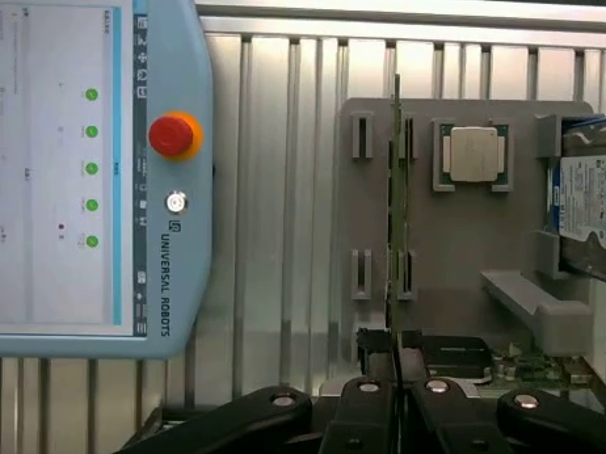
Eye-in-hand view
If the pale blue control tablet were pushed sideways until it fit snugly against the red button located at (171, 133), which way would it travel in the photo, left or right? Answer in JSON.
=> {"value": "right"}
Is the pale blue control tablet's center x pixel coordinate greater than the red button located at (171, 133)'s? Answer in JSON.
=> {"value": "no"}
